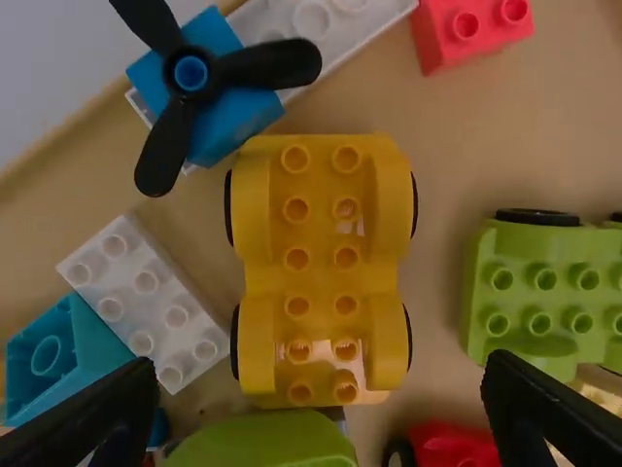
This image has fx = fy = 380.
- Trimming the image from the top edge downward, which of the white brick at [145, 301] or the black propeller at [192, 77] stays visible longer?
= the white brick
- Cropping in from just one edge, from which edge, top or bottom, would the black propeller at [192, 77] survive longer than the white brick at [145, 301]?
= bottom
